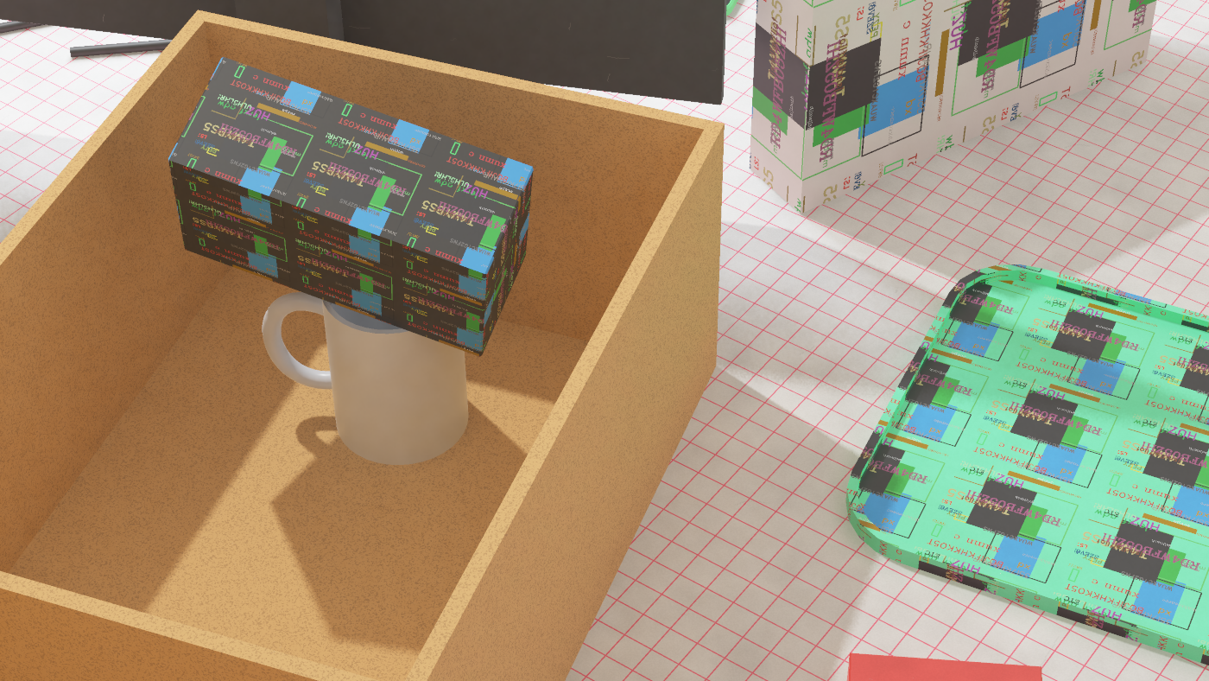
Query: nearer the camera? the mug located at (379, 382) or pixel (1163, 150)
Reply in plain English.
Result: The mug located at (379, 382) is closest.
Query: Checking: how far is the box located at (351, 205) from my camera right now? Roughly is fine. Reply in plain English.
Result: Close to 4 ft.
Query: what's the gap in depth from pixel (3, 260) to pixel (959, 108)
Roughly is fine. Reply in plain English.
Result: 1 ft behind.
Query: How far is pixel (1133, 606) from where the picture was taken? Roughly is fine. Reply in plain English.
Result: Around 4 ft.
Query: Could you estimate how far pixel (71, 468) is from the camera? Roughly is fine. Reply in plain English.
Result: Approximately 4 ft.
Query: Give me the depth of pixel (809, 168). Roughly is fine. Reply in plain English.
Result: 5 ft or so.
Query: How far into the scene is pixel (1098, 499), counting from the camera? Roughly is fine. Reply in plain English.
Result: I'd estimate 4 ft.
